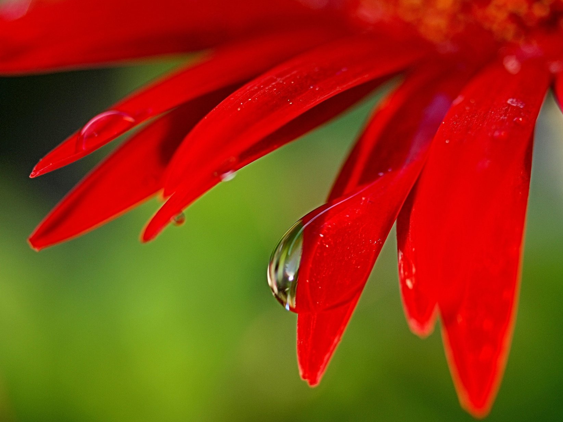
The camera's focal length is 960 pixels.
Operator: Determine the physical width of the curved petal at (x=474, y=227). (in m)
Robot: 0.009 meters.
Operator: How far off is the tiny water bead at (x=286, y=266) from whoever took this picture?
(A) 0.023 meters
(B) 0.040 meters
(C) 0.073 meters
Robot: (C)
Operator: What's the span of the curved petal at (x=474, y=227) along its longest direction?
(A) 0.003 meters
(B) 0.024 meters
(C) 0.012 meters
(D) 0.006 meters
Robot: (B)
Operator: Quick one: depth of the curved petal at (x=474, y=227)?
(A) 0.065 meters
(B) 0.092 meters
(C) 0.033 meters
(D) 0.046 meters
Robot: (A)
